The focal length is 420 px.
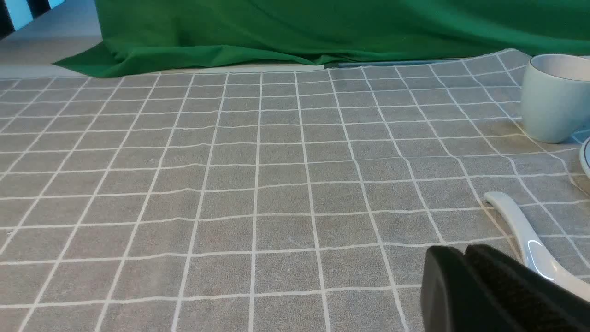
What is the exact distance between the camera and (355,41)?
0.609 metres

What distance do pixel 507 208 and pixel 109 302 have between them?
12.13 inches

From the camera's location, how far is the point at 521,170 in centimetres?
39.2

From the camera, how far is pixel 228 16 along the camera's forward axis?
584mm

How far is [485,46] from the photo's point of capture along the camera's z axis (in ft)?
2.025

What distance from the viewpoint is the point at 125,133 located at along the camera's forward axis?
1.517 ft

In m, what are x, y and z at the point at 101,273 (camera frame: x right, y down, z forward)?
(-0.139, 0.073, 0.299)

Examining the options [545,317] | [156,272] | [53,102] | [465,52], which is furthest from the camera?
[465,52]

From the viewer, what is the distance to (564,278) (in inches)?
10.91

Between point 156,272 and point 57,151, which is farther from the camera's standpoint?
point 57,151

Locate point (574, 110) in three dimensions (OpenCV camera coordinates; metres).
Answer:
(0.267, -0.058, 0.402)

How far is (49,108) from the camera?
0.516 meters

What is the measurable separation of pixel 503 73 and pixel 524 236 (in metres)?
0.332

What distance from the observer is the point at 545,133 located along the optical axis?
431 millimetres

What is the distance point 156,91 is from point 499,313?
0.533 metres

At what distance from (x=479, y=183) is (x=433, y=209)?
0.061 meters

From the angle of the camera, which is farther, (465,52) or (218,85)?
(465,52)
